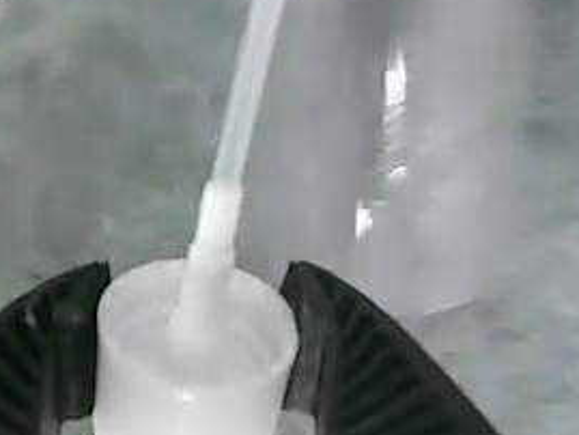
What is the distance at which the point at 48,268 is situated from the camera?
0.616 ft

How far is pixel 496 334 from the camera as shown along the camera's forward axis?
0.197m

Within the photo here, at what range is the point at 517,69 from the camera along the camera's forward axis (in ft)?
0.556

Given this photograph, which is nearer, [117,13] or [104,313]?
[104,313]

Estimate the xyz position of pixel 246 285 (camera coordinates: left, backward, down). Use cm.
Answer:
(0.6, -12.8, 0.9)

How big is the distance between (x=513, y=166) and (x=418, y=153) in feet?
0.058

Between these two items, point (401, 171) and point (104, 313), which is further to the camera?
point (401, 171)

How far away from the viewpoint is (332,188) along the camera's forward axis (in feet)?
0.591

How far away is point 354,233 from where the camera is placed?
0.185m

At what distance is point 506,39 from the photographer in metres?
0.167

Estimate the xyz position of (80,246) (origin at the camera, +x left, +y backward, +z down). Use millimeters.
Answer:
(40, -185, 6)

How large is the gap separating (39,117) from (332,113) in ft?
0.173

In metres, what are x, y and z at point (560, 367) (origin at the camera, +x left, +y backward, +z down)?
(-0.054, -0.202, 0.030)

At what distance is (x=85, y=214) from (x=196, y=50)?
0.040 m

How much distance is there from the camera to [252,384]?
11.9cm

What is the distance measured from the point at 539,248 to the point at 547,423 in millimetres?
42

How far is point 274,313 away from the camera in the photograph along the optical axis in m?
0.126

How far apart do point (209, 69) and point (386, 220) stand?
44 millimetres

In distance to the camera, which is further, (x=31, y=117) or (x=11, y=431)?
(x=31, y=117)

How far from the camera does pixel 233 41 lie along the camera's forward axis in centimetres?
16.5

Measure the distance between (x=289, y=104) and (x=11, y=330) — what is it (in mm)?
75
